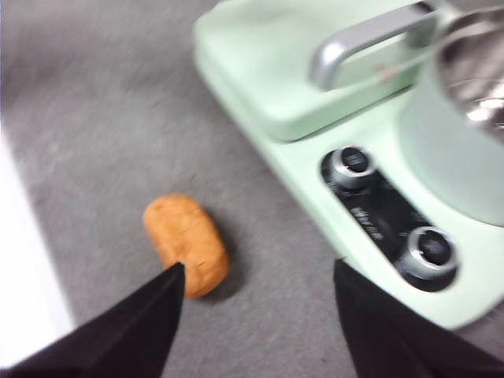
### How much left-right adjustment before the fingers are lined up with the chrome handle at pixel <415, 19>? Roughly is fine.
right 132 millimeters

### What's the image-vertical offset of the chrome handle from the gripper's line in the wrist camera? Roughly is fine.
up 96 millimeters

### Need depth of the chrome handle from the camera. Roughly is fine.
300 millimeters

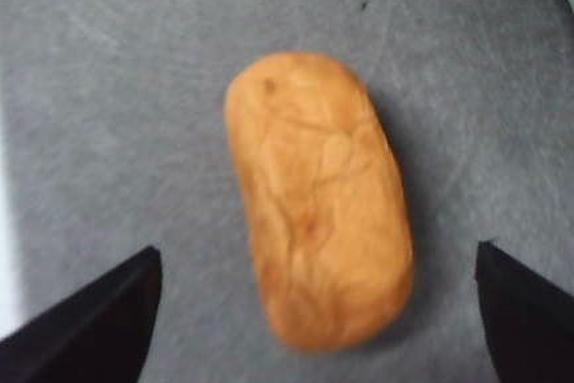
### How much left-right adjustment before the fingers are lined up with the potato? Roughly is fine.
left 1 millimeter

### Need depth of the potato from the camera. Roughly is fine.
172 millimeters

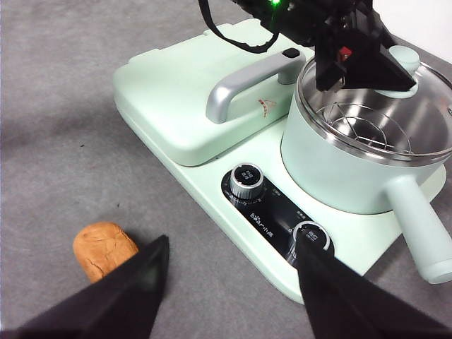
### How much left-right adjustment before the fingers are lined up with the lid at pixel <377, 127>? Roughly is fine.
right 158 millimeters

### Need depth of the lid at pixel <377, 127> from the camera. Roughly is fine.
349 millimeters

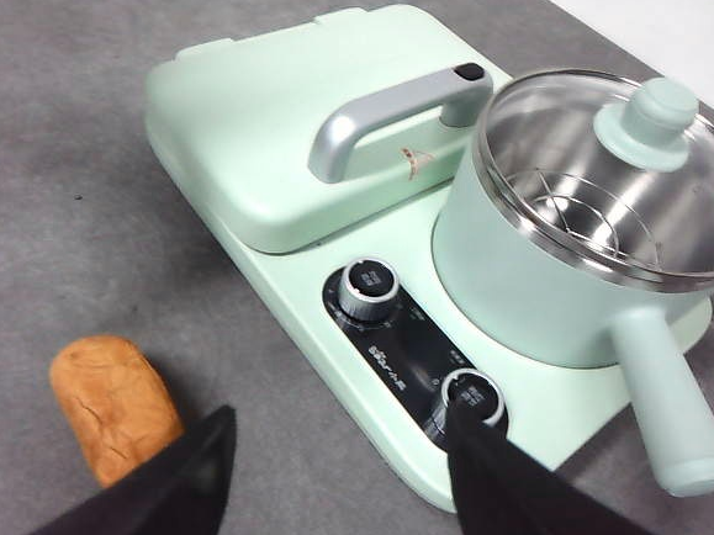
### How much left-right adjustment before the fingers are lined up with the chrome handle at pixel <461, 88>? Roughly is fine.
right 77 millimeters

### Need depth of the lid at pixel <631, 204> from the camera. Roughly is fine.
336 millimeters

